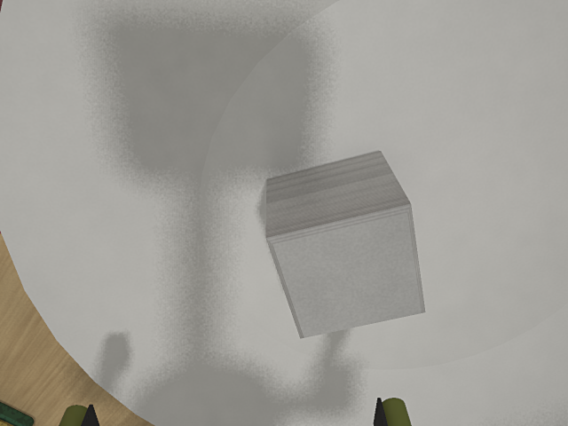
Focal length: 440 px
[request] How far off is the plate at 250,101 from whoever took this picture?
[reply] 12.4 cm
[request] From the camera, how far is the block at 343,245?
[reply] 10.7 cm
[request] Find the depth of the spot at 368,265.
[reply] 11.0 cm
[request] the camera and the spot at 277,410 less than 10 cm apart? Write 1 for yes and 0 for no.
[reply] 0
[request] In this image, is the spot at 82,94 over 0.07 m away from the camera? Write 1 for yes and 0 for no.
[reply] 1
